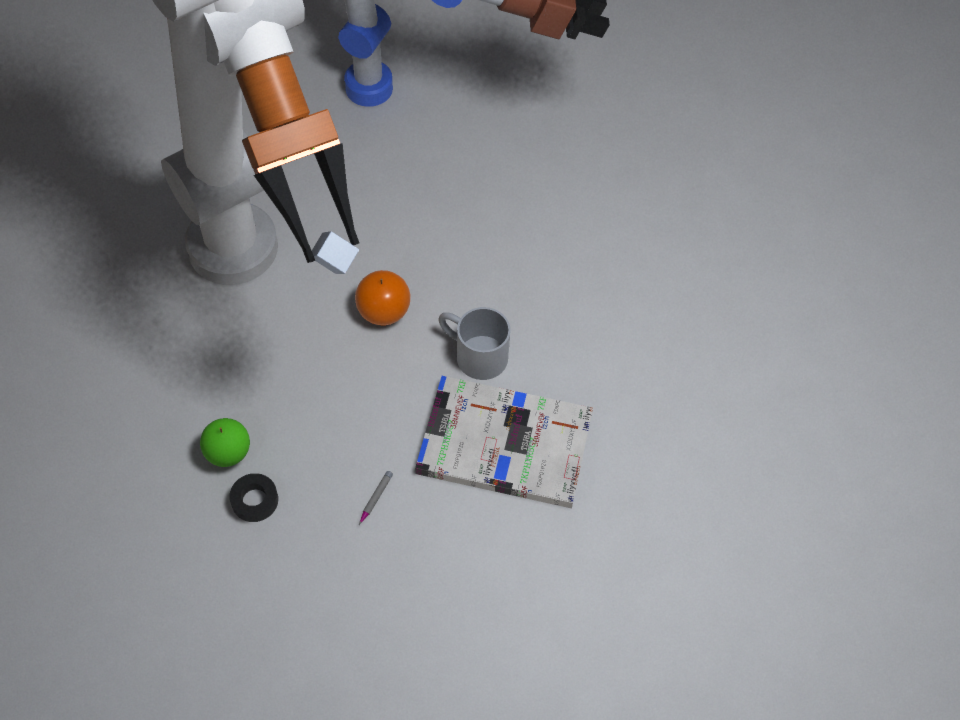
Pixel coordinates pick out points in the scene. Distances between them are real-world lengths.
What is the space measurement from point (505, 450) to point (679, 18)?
88.3 centimetres

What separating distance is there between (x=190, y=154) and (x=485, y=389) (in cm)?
50.2

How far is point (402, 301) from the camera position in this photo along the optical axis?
1806mm

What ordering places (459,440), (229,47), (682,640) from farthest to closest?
(459,440), (682,640), (229,47)

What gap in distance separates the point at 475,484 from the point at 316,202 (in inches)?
20.96

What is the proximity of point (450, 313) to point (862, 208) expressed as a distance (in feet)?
2.228

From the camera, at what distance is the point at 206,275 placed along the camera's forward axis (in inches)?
73.58

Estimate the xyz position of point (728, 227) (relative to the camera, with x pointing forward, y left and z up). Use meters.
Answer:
(1.954, -0.377, 0.201)

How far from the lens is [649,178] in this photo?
78.72 inches

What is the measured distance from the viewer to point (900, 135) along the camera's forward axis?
2.056m

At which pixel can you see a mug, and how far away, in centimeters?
(480, 341), 183.5 centimeters

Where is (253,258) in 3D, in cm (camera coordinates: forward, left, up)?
(186.2, 32.7, 14.7)

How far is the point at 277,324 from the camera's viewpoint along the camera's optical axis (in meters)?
1.847

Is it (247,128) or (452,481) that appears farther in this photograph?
(247,128)

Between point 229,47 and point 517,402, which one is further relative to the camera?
point 517,402

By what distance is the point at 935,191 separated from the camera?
199.9 centimetres

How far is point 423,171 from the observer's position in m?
1.996

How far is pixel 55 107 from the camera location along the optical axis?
2.045 m
